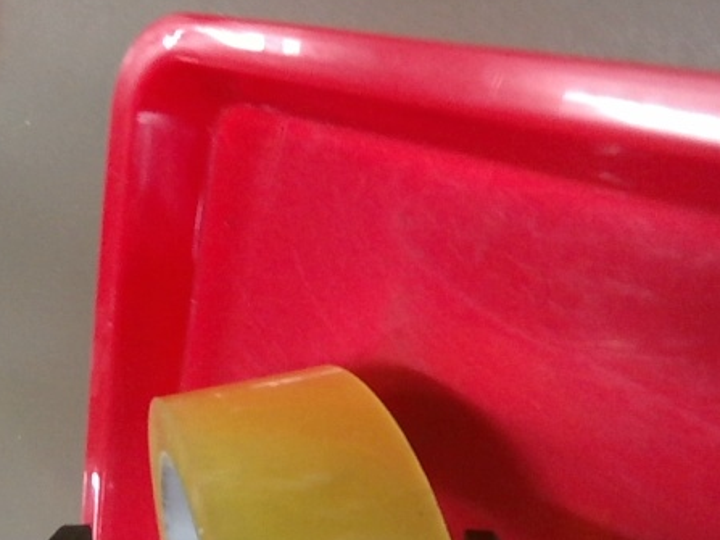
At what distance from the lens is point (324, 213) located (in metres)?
0.206

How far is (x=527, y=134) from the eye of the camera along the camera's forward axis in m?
0.139

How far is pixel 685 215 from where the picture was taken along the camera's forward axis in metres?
0.141

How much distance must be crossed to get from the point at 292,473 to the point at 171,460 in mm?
31

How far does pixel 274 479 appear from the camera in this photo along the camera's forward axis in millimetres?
132

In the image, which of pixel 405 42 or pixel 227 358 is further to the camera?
pixel 227 358

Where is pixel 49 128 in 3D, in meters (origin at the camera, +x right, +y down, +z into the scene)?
(-0.157, -0.072, 0.311)

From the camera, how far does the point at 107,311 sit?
0.235 m

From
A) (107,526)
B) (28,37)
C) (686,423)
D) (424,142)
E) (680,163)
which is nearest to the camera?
(680,163)

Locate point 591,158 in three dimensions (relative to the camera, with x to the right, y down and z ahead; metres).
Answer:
(0.050, -0.024, 0.140)

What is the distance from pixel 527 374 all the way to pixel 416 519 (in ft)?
0.179

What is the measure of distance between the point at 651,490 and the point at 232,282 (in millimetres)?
154

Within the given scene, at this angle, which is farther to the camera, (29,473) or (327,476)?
(29,473)

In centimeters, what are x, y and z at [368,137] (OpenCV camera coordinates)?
(0.2, -4.0, 19.2)

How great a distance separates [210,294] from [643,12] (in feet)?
0.558

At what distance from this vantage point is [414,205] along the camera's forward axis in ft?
0.607

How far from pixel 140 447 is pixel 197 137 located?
13.3 cm

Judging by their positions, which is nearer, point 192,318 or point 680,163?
point 680,163

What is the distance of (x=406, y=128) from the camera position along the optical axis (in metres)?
0.176

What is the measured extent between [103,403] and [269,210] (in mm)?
109

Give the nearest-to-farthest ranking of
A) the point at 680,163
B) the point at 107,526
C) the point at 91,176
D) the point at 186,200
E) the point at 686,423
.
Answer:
the point at 680,163, the point at 686,423, the point at 186,200, the point at 107,526, the point at 91,176

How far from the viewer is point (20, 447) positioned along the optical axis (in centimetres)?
36.7

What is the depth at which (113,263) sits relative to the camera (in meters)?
0.231
